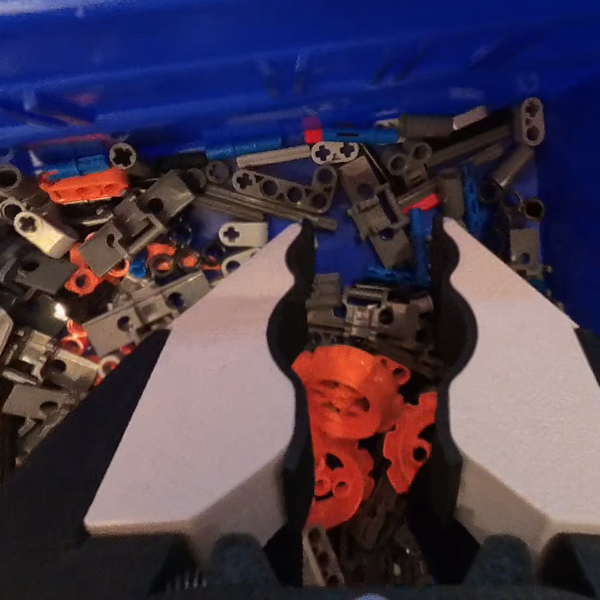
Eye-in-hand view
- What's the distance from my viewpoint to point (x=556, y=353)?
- Depth: 8.2 cm.
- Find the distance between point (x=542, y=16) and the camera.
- Looks like 8.6 cm.
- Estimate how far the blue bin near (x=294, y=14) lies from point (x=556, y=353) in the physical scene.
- That's roughly 6.9 cm.
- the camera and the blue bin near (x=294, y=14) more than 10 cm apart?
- no
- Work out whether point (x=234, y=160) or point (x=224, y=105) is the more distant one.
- It would be point (x=234, y=160).
